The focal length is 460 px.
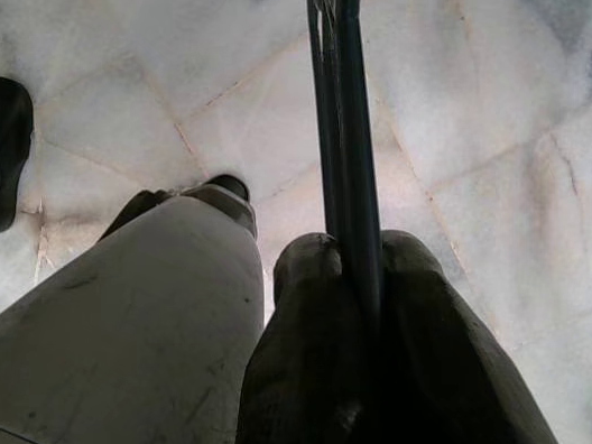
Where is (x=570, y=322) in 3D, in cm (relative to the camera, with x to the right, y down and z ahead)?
(41.7, 15.3, 69.8)

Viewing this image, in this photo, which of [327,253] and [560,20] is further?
[560,20]

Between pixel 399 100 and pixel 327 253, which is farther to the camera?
pixel 399 100

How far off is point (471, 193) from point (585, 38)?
0.861 ft

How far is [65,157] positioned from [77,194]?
0.051m

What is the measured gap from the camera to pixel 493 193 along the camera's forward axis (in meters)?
0.652

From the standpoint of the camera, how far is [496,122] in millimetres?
637

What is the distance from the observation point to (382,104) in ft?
2.016

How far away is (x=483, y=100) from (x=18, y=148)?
620 mm

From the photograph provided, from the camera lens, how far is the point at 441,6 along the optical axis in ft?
1.985

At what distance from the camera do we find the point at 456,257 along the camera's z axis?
66.1cm

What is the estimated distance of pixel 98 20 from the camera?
0.560 m

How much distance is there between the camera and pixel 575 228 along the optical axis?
26.58 inches

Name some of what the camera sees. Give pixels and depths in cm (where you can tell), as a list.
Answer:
- pale tiled floor (506, 98): 63.4 cm
- thin dark-green hanger (339, 98)

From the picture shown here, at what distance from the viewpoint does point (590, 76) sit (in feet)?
2.119

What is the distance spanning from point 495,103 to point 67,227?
610mm

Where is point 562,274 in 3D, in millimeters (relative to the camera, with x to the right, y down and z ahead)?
(397, 78, 684)

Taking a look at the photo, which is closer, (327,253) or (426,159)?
(327,253)
